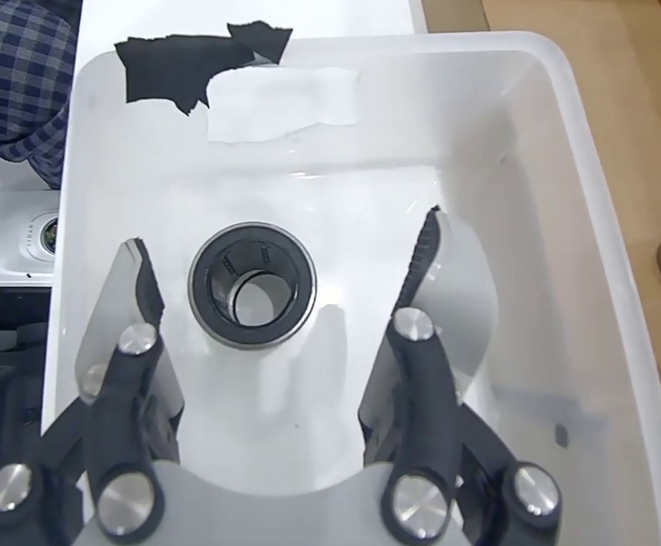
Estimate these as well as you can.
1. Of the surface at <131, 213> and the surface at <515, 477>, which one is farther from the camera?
The surface at <131, 213>.
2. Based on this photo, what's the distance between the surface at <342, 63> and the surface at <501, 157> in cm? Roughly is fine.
9 cm.
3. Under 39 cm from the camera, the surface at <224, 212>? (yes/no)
Yes.
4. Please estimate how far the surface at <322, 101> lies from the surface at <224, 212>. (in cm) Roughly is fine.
9 cm.
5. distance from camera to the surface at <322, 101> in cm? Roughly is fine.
18 cm.
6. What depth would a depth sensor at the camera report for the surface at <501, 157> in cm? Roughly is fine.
19 cm.
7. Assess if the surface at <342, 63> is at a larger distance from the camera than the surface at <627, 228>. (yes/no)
No.
